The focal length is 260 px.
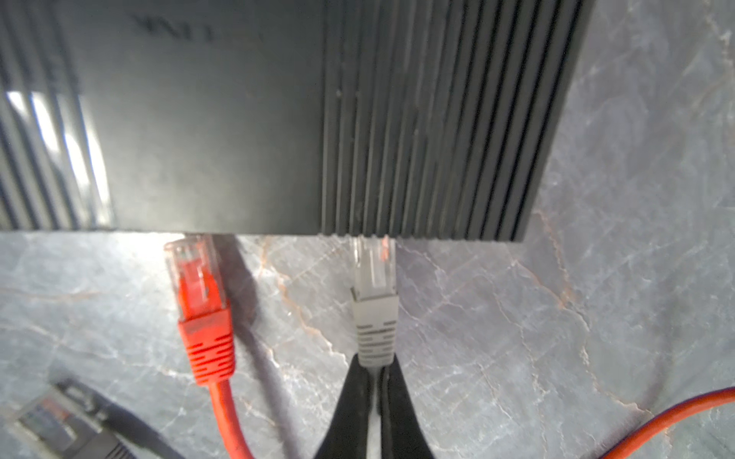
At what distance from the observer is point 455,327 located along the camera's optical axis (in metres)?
0.109

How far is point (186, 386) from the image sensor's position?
0.098 metres

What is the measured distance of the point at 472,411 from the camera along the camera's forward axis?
0.431 feet

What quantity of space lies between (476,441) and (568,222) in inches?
4.76

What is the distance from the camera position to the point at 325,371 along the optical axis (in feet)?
0.348

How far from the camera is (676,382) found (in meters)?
0.153

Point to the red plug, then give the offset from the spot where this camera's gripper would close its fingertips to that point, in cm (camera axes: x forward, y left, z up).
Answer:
(201,302), offset (-2.0, 4.8, 2.8)

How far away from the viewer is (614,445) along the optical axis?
0.167 m

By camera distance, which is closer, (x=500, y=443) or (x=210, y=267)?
(x=210, y=267)

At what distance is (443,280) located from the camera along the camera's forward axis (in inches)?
3.93

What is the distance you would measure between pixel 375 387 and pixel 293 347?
0.039 m

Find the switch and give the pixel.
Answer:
(238, 119)

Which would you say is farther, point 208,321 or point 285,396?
point 285,396

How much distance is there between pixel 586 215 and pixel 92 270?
0.556 ft

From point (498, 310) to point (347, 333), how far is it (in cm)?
6.4

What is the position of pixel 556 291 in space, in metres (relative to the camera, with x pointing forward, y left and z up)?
(0.111, -0.080, -0.029)

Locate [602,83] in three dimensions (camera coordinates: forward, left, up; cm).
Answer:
(8.3, -7.4, 4.1)

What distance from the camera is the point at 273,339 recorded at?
0.097 m

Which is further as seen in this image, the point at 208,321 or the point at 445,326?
the point at 445,326
